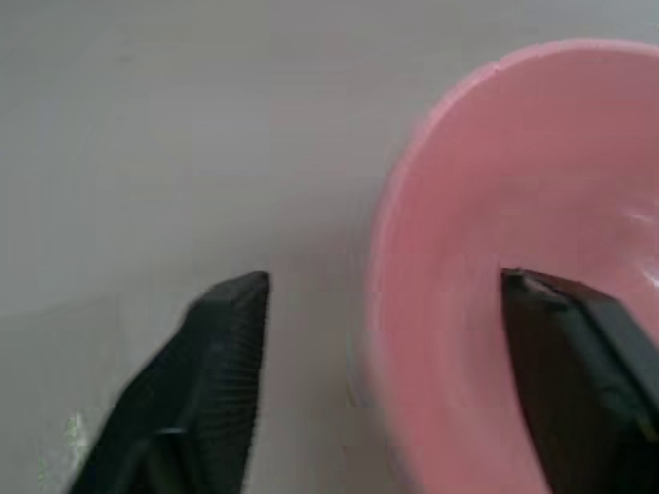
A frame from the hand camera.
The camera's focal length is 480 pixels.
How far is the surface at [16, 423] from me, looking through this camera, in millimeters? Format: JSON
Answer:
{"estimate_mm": 120}
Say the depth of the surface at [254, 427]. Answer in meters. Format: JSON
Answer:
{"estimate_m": 0.085}
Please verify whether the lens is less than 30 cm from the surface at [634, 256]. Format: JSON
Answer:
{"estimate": true}
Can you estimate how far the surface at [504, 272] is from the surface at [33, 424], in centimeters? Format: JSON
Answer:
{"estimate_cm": 12.0}
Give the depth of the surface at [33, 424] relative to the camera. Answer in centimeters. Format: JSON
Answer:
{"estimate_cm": 12.1}
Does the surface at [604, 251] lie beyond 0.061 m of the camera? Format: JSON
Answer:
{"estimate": true}
